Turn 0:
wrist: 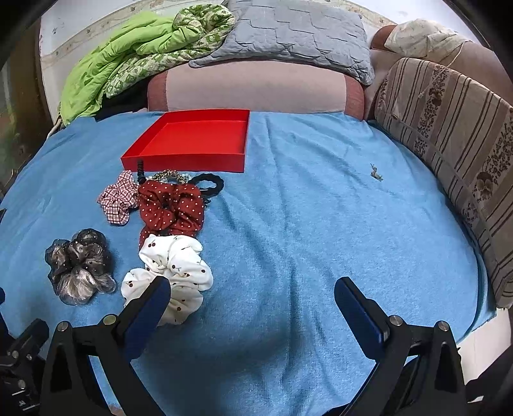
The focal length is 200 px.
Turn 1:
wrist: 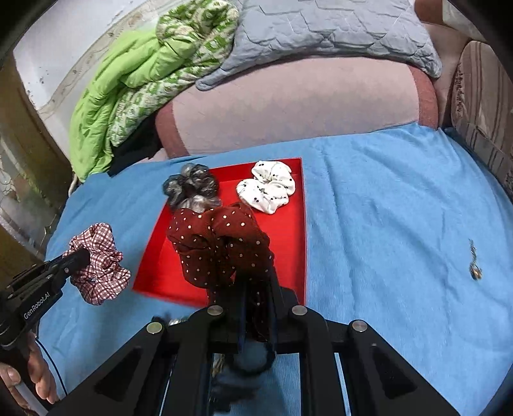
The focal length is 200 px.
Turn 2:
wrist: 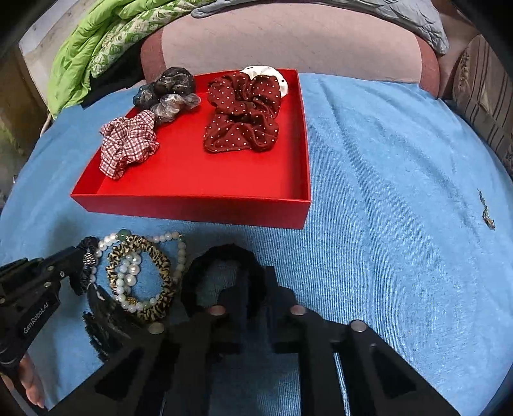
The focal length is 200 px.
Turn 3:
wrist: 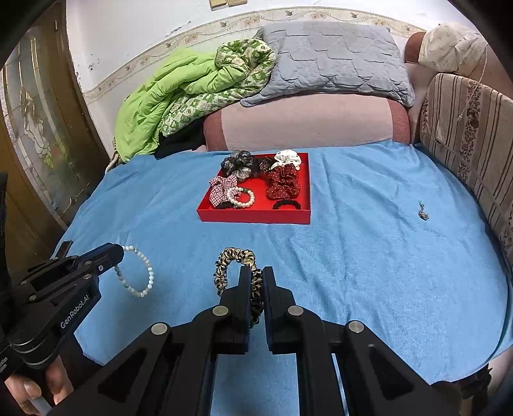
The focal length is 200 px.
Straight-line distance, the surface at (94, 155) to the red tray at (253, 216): 1.25 metres.
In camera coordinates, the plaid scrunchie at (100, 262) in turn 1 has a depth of 0.15 metres.
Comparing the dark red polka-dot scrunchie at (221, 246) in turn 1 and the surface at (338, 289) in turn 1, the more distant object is the surface at (338, 289) in turn 1.
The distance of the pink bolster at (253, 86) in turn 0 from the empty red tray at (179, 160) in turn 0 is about 0.42 metres.
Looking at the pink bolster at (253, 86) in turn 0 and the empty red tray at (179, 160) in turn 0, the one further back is the pink bolster.
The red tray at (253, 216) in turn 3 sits 0.39 metres from the camera.
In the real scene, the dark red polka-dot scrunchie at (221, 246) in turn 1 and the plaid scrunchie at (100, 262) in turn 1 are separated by 0.14 metres, point to point.
